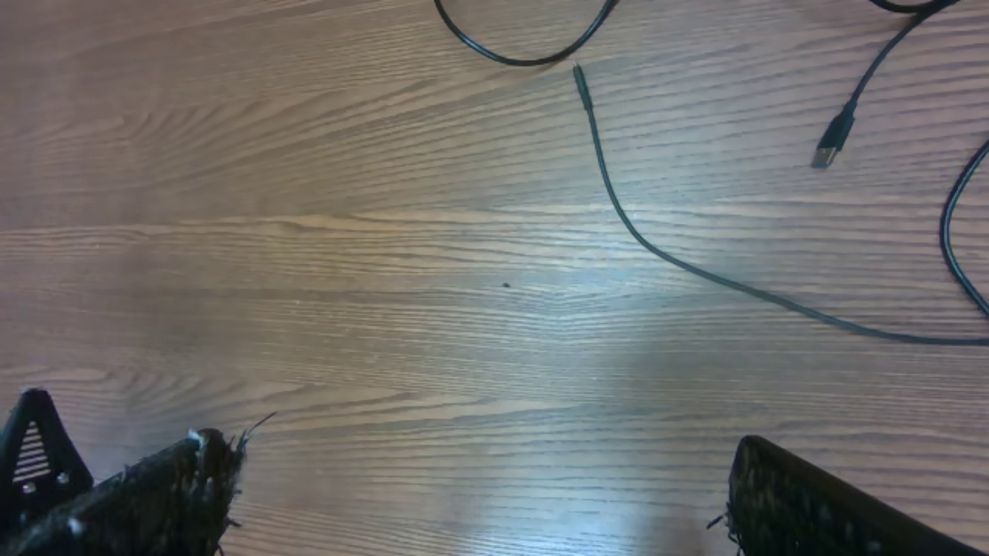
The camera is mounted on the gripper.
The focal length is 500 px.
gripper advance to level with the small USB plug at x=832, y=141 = 300 mm
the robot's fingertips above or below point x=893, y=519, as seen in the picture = above
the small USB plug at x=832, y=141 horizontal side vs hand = right
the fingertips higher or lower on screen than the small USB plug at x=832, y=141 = lower
